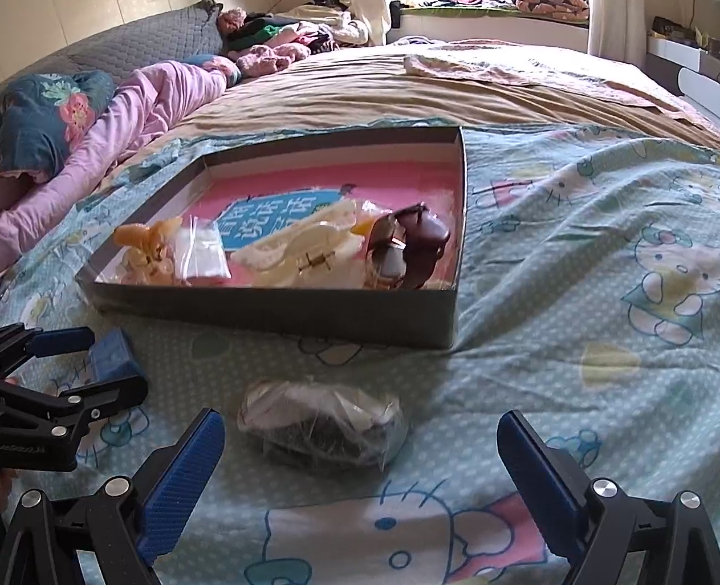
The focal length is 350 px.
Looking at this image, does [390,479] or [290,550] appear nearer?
[290,550]

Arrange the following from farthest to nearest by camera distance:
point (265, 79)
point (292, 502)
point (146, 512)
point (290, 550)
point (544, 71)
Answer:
point (265, 79) → point (544, 71) → point (292, 502) → point (290, 550) → point (146, 512)

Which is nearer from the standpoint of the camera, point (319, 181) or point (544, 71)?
point (319, 181)

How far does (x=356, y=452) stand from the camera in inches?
4.46

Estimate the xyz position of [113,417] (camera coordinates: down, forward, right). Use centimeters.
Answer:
(7.1, 16.1, -14.9)

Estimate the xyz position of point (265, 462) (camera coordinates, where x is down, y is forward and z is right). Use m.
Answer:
(0.074, 0.137, -0.042)

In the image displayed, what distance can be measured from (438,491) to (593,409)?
0.260 ft

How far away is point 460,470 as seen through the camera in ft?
0.389

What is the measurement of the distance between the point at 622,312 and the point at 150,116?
1116 millimetres

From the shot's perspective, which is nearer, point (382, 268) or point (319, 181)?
point (382, 268)

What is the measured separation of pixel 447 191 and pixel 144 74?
40.89 inches

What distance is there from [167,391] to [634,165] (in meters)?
0.444

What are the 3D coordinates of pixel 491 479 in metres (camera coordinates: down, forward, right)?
(0.069, 0.111, 0.050)

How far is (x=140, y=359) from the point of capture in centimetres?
19.5

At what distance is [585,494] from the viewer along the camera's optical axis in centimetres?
5.9

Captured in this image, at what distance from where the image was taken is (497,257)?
0.678 feet

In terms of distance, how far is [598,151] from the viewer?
262 millimetres

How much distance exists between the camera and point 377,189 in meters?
0.294

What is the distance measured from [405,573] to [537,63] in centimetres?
110.5

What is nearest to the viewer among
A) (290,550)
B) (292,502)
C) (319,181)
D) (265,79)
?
(290,550)

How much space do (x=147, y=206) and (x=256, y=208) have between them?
129 millimetres

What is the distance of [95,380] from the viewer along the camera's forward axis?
0.157 m

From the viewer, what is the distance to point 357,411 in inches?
4.65
